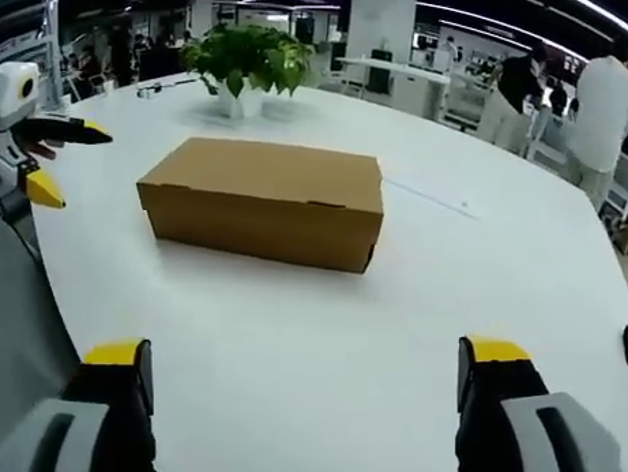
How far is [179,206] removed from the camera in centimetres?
31.9

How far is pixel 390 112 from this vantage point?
981 mm

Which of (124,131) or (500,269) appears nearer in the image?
(500,269)

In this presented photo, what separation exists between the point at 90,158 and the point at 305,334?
67.6 cm

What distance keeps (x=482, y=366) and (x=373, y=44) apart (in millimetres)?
5970

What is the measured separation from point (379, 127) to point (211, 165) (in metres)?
0.623

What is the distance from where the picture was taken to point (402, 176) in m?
0.568

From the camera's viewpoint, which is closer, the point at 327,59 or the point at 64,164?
the point at 64,164

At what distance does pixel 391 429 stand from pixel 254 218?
25.9cm

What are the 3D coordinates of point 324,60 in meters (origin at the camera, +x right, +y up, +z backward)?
(0.231, 3.295, -4.706)

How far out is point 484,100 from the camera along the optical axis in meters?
2.170

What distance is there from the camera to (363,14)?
4309mm

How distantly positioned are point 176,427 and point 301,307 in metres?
0.181

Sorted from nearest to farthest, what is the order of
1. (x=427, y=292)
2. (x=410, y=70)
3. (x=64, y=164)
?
(x=427, y=292), (x=64, y=164), (x=410, y=70)

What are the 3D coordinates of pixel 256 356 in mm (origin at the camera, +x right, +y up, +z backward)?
(-54, -116, -255)

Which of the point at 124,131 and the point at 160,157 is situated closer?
the point at 160,157

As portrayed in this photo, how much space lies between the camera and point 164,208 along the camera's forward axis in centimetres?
32.4

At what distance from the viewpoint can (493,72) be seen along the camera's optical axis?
1929mm

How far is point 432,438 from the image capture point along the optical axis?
0.644 feet

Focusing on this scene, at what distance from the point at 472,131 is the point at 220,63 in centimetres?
253.6

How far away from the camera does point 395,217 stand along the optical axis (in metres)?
0.451

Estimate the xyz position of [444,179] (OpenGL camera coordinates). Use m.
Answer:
(0.291, 0.121, -0.582)

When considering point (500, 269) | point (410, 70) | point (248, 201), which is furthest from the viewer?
point (410, 70)
